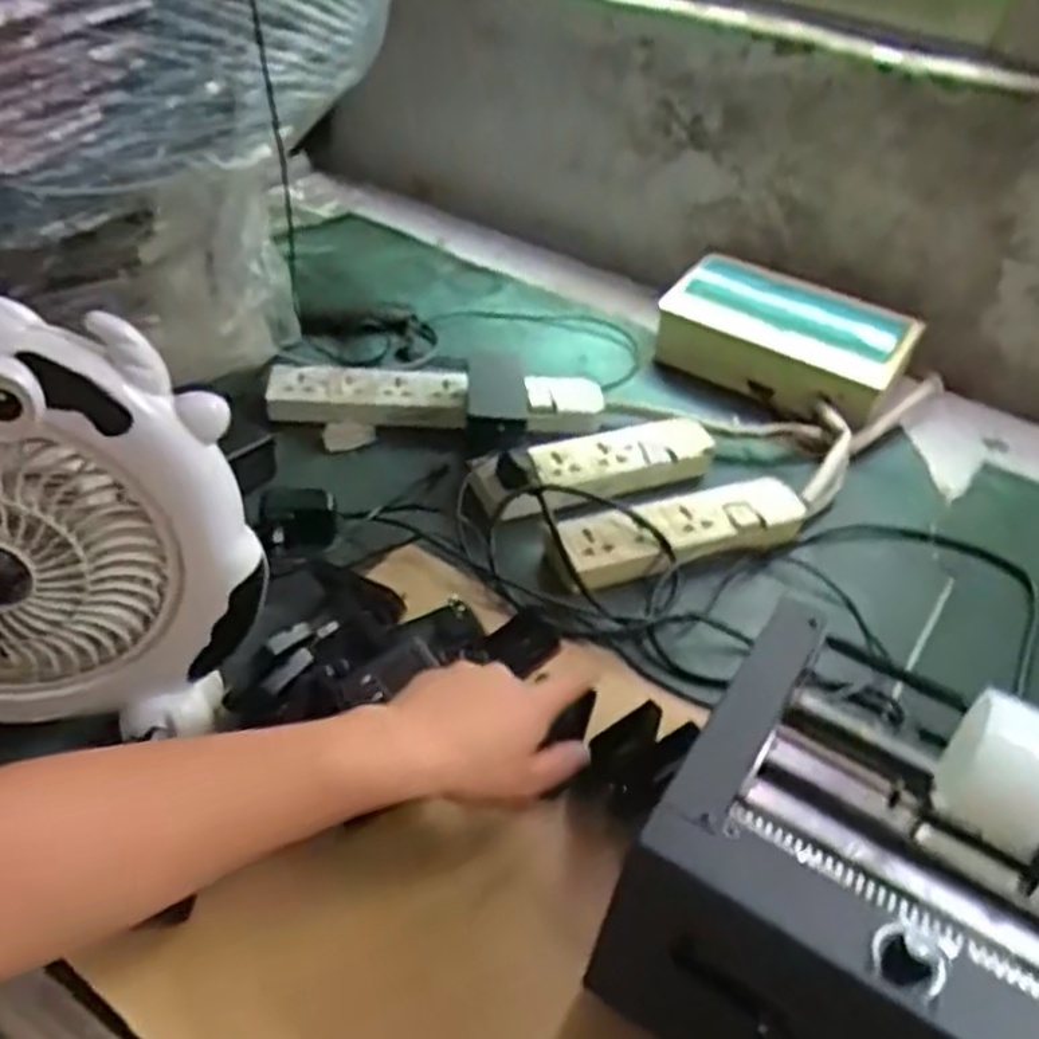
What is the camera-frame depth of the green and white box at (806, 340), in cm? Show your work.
Edges: (659, 299), (899, 380)
True size parallel to the image plane ≈ 27.3 cm
Size in pixels = √((899 − 659)² + (380 − 299)²) = 253 px
Focal length ≈ 910 px
Distance = focal length × true size ÷ size in pixels = 910 × 27.3 ÷ 253 = 98.2 cm
